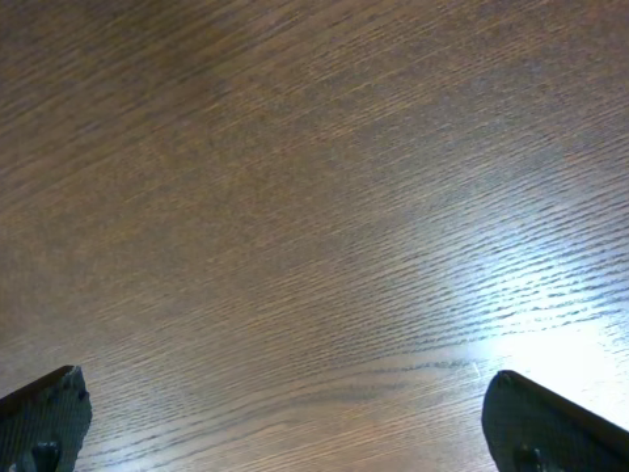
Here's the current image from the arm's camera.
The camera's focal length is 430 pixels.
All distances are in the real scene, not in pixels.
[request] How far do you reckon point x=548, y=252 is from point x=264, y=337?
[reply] 5.7 inches
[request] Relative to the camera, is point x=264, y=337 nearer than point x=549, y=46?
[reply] no
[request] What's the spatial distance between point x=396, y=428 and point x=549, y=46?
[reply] 7.9 inches
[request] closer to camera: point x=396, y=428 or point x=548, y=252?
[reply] point x=548, y=252
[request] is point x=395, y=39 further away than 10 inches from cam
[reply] no
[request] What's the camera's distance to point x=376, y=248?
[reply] 8.1 inches
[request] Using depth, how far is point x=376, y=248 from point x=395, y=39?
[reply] 3.6 inches
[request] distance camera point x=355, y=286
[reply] 8.4 inches
